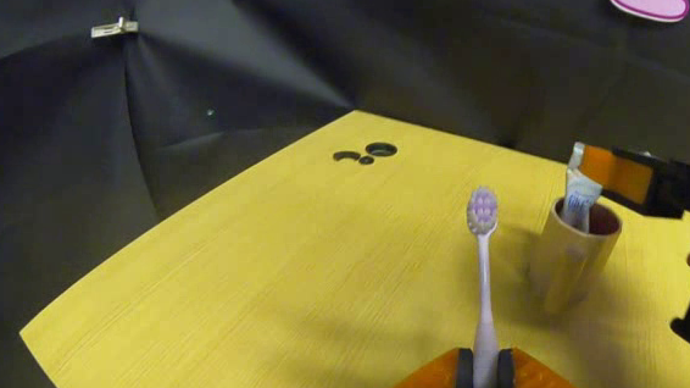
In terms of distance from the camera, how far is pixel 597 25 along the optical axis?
1.381 feet

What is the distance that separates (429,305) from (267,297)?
15.6 cm

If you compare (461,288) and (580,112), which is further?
(580,112)

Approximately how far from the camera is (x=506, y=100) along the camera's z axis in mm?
590

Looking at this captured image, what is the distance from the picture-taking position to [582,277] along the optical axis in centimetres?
30.1

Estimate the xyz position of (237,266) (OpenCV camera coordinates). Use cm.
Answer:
(-11.9, 8.4, 40.1)

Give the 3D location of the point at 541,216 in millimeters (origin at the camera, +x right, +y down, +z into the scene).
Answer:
(262, 36, 475)

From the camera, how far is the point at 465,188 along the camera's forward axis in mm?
543

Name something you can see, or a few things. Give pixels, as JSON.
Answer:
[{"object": "toothbrush", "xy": [483, 284]}]

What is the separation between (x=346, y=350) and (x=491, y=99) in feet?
1.663

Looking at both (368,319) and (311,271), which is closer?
(368,319)

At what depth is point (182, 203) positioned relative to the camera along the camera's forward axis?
31.18 inches

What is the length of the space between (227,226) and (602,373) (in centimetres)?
43.1

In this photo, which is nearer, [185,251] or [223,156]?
[185,251]

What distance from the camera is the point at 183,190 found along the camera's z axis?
784mm

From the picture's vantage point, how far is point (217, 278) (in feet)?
1.259

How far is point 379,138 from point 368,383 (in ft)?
1.674

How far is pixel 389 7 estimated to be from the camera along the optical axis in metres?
0.586
